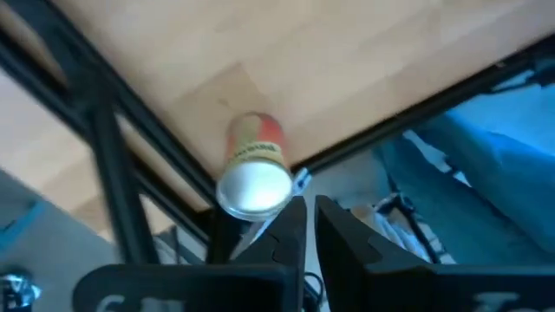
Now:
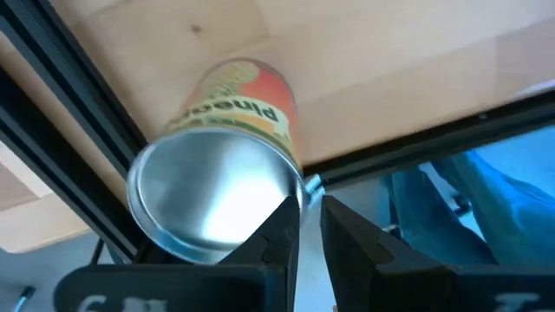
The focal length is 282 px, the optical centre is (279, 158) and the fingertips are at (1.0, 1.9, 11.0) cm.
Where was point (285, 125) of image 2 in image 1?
[279, 151]
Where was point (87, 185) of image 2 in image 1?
[174, 198]
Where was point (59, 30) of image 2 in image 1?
[152, 115]
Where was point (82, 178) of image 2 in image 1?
[172, 195]
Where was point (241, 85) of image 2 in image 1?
[255, 134]
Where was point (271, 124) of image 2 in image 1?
[274, 154]
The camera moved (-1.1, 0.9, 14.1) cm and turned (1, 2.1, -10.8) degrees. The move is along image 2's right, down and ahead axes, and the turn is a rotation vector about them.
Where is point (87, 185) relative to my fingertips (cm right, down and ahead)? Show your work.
In image 1: (174, 198)
Lens distortion: small
With the camera's turn undone = (174, 198) rotated by (-1, -2.1, 10.8) degrees = (156, 182)
Shift in x = 156 - 87 = 69 px
Pixels from centre = 156 - 279 = -123 px
Depth = (focal length · move right - pixels from centre · move ahead) / shift = (282 · (-1.1) - (-123) · 14.1) / 69 = (-310.2 - (-1734.3)) / 69 = 1424.1 / 69 = 20.6 cm
Right of the camera ≈ -14.3 cm
Down from the camera ≈ 1.9 cm
Offset = (right, down, depth) - fingertips = (-14.3, 1.9, 20.6) - (1.0, 1.9, 11.0) = (-15.3, 0.0, 9.6) cm
Would the fingertips close on that exact spot? no
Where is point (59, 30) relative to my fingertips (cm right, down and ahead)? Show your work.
In image 1: (152, 115)
Lens distortion: small
With the camera's turn undone = (152, 115) rotated by (-1, -2.1, 10.8) degrees = (150, 95)
Shift in x = 150 - 59 = 91 px
Pixels from centre = 150 - 279 = -129 px
Depth = (focal length · move right - pixels from centre · move ahead) / shift = (282 · (-1.1) - (-129) · 14.1) / 91 = (-310.2 - (-1818.9)) / 91 = 1508.7 / 91 = 16.6 cm
Right of the camera ≈ -13.2 cm
Down from the camera ≈ -7.7 cm
Offset = (right, down, depth) - fingertips = (-13.2, -7.7, 16.6) - (1.0, 1.9, 11.0) = (-14.2, -9.6, 5.6) cm
Would the fingertips close on that exact spot? no
